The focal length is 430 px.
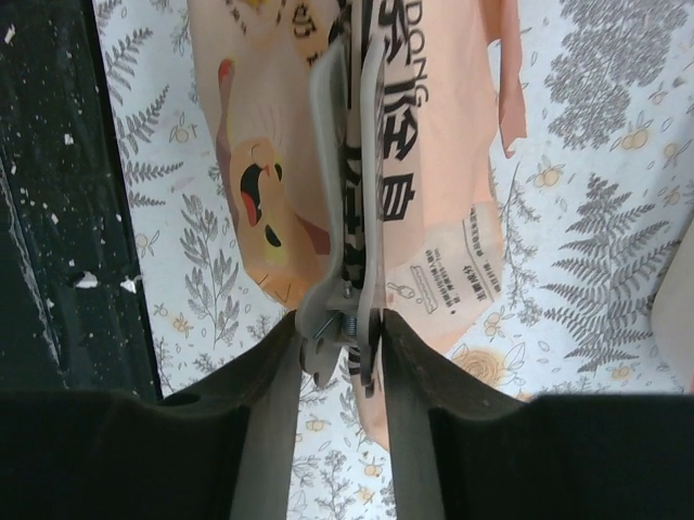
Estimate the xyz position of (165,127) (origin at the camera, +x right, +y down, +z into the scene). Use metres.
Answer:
(-0.107, -0.081, 0.249)

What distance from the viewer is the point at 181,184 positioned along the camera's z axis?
0.262 metres

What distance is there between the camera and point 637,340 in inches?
12.87

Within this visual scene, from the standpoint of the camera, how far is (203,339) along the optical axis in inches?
11.88

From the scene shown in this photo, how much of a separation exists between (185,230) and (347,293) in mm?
184

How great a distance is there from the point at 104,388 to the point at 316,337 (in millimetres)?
265

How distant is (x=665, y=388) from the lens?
346 millimetres

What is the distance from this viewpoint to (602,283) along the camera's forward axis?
306 mm

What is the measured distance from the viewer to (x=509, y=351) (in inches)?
12.70

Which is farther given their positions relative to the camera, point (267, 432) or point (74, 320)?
point (74, 320)

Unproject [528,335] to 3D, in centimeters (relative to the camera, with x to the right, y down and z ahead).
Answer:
(13.6, 5.3, 31.8)

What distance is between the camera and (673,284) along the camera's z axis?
0.945 ft

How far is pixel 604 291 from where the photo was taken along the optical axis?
12.16 inches

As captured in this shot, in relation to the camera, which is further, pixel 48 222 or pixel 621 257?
pixel 621 257

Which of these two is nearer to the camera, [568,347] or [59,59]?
[59,59]

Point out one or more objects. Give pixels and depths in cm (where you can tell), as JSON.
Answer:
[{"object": "bag", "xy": [445, 142]}, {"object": "grey spring clip", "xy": [371, 163], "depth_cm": 10.1}]

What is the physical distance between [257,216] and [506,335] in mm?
223

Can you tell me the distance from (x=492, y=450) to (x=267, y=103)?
13.5 cm
